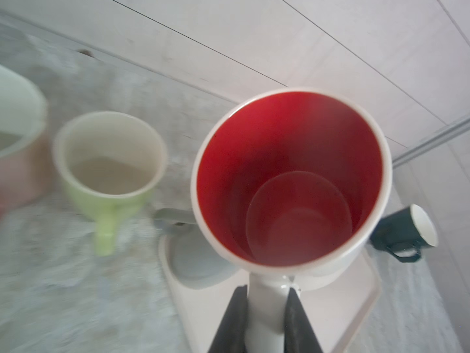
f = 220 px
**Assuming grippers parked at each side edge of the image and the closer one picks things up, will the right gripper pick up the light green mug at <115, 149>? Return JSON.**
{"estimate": "no"}

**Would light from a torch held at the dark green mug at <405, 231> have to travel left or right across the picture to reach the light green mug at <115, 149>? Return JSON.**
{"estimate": "left"}

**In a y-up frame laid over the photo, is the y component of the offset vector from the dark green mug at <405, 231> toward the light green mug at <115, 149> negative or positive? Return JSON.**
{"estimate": "positive"}

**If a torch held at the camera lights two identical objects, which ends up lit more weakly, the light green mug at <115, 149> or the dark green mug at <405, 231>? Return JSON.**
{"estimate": "the dark green mug"}

